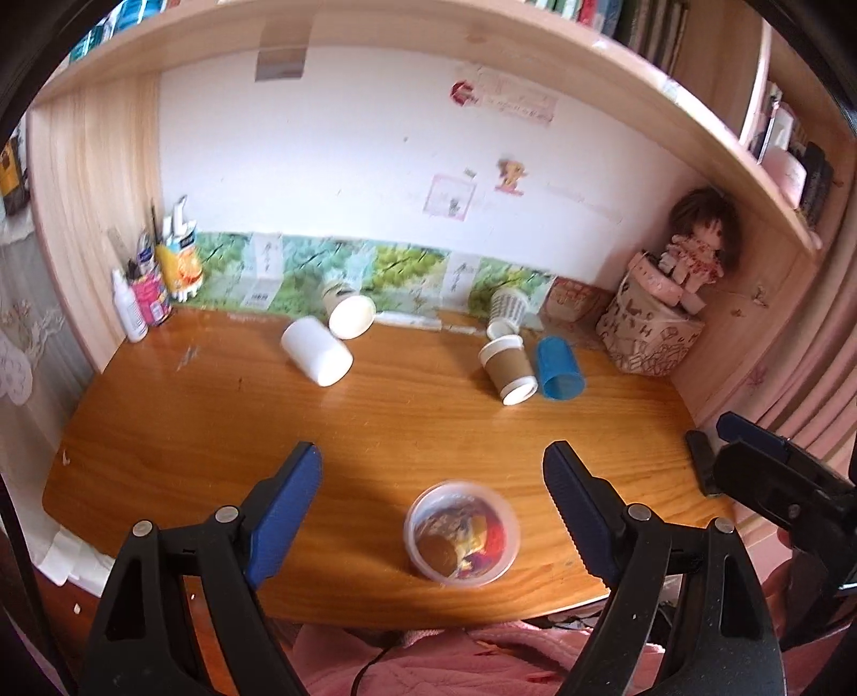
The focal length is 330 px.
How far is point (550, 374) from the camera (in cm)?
47.9
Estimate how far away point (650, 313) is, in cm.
51.8
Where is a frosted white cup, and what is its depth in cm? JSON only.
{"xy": [316, 351], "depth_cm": 41.1}
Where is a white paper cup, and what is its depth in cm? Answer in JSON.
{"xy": [510, 303], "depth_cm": 56.8}
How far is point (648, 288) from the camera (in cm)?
51.6
